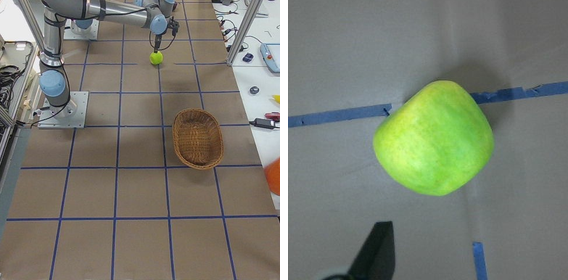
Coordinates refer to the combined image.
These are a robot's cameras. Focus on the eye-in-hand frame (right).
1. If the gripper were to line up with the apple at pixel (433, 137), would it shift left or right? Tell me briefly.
Relative to the end effector, the apple at pixel (433, 137) falls on the left.
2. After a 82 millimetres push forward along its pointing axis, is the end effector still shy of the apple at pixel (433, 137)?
no
